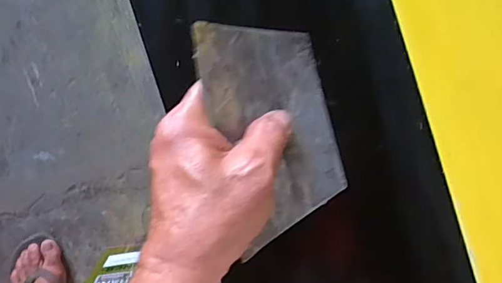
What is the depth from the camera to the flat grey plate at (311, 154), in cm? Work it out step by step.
Edges: (196, 21), (252, 256)
Real size across the line of sight ≈ 16.0 cm
Size in the image = sqrt((252 - 196)^2 + (256 - 21)^2) = 242 px
Focal length ≈ 480 px
Depth = focal length * real size / size in the image = 480 * 16.0 / 242 = 31.7 cm
